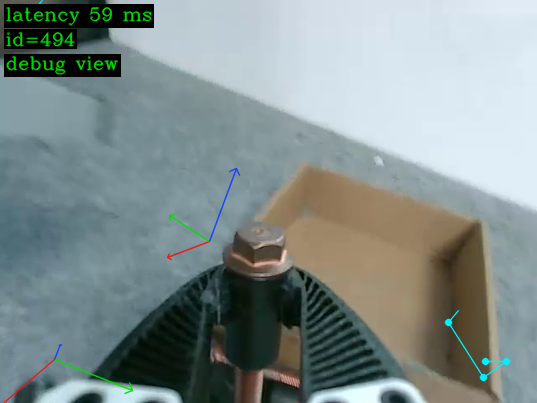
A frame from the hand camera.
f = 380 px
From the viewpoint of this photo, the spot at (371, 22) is 42 cm away.
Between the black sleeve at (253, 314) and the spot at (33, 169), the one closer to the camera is the black sleeve at (253, 314).
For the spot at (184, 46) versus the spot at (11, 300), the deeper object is the spot at (184, 46).
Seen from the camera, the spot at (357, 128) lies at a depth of 49 cm.
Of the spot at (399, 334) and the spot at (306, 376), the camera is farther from the spot at (399, 334).
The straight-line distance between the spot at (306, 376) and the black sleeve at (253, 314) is 4 cm.
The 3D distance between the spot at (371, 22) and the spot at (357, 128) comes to 13 cm.
